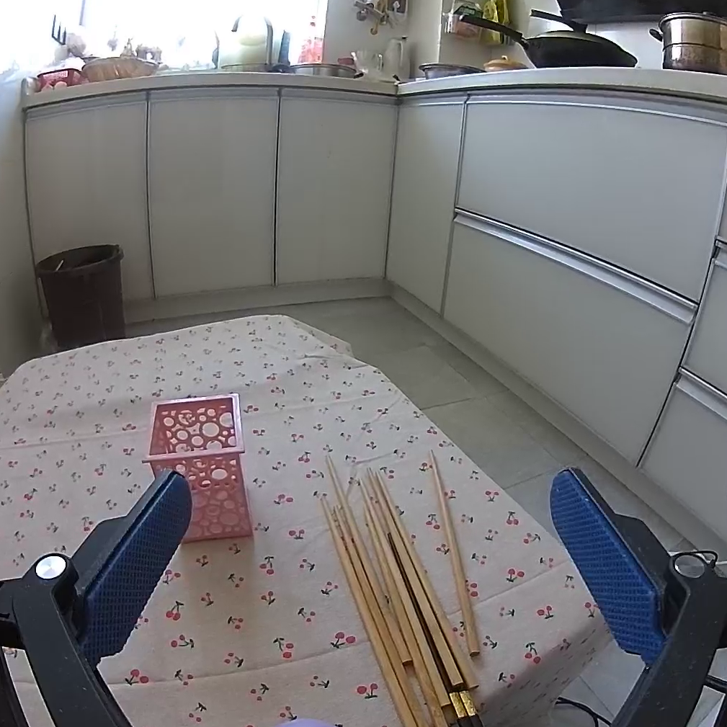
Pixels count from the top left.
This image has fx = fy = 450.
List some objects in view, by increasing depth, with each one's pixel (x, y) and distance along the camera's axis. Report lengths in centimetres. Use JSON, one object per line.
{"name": "wooden chopstick", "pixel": [458, 671], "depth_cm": 24.4}
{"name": "wooden chopstick", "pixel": [396, 611], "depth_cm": 29.0}
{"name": "pink plastic basket", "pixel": [199, 439], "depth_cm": 36.4}
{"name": "black frying pan", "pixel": [574, 47], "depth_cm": 86.6}
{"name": "brown trash bin", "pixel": [81, 287], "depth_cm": 92.5}
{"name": "wicker basket", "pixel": [103, 69], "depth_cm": 97.4}

